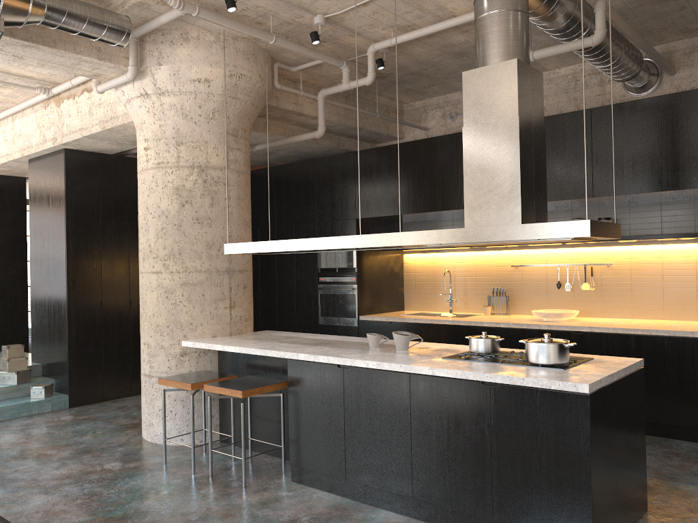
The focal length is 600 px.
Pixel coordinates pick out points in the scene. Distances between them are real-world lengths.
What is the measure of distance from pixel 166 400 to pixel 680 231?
528 centimetres

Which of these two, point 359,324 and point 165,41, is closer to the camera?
point 165,41

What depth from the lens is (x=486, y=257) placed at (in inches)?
296

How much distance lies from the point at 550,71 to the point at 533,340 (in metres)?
4.47

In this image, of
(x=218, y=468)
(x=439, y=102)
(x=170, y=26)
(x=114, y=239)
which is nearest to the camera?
(x=218, y=468)

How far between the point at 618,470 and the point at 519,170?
178 cm

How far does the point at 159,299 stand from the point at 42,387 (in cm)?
246

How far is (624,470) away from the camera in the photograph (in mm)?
3435

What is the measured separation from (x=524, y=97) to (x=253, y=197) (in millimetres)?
5742

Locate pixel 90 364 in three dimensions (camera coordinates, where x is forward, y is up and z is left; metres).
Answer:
(7.19, -1.23, 3.07)

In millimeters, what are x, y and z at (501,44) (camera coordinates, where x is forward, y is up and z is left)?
(3684, 1323, -928)

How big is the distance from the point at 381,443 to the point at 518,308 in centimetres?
389

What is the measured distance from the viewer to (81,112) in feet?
21.2

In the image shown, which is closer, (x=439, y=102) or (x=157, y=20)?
(x=157, y=20)

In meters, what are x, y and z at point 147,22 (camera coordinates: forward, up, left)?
(4.96, 1.97, 1.65)

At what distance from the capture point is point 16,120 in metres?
7.57

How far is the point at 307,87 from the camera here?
688 cm

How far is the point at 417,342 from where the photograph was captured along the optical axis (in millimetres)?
4813

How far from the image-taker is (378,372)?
389 centimetres

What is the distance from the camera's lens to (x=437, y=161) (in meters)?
6.80

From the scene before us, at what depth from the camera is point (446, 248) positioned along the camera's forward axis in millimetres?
7731

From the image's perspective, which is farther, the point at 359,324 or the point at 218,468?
the point at 359,324

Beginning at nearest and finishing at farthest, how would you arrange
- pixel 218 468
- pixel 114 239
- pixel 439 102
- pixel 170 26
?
pixel 218 468
pixel 170 26
pixel 114 239
pixel 439 102
